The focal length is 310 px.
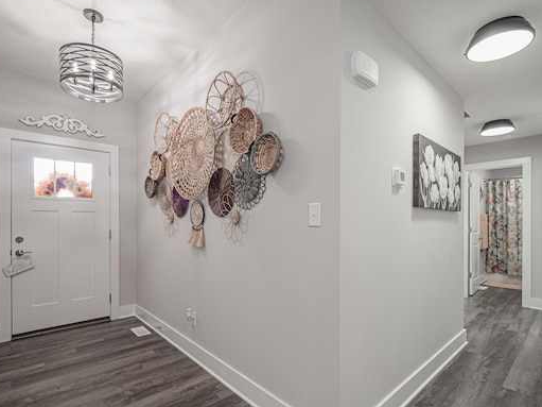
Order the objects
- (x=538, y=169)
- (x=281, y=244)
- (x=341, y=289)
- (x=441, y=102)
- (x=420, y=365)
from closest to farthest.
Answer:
(x=341, y=289) < (x=281, y=244) < (x=420, y=365) < (x=441, y=102) < (x=538, y=169)

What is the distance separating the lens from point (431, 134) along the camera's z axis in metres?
2.44

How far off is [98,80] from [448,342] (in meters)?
3.43

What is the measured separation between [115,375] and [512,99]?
4.33m

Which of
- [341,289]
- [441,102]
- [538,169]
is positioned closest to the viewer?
[341,289]

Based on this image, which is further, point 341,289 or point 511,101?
point 511,101

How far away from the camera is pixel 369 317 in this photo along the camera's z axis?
171cm

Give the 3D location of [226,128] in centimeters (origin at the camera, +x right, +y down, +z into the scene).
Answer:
(-32, -54, 227)

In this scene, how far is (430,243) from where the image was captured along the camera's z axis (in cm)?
236

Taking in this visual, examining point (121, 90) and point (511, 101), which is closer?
point (121, 90)

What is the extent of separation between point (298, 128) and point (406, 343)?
1588 millimetres

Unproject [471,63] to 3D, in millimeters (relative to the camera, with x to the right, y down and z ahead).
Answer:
(1537, -1066, 2427)

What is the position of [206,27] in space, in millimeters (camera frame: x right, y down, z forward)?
(-496, -1342, 2463)

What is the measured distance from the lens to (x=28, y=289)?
314 cm

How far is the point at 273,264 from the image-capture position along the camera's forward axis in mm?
1864

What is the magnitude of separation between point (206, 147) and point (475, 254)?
5.13 metres

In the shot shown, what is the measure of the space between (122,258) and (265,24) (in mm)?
3020

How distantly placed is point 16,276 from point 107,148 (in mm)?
1623

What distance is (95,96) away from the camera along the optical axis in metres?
2.43

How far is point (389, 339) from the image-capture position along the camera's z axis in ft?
6.13

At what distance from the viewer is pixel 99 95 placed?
2582 mm

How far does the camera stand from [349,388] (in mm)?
1537

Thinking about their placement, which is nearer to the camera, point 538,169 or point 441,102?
point 441,102
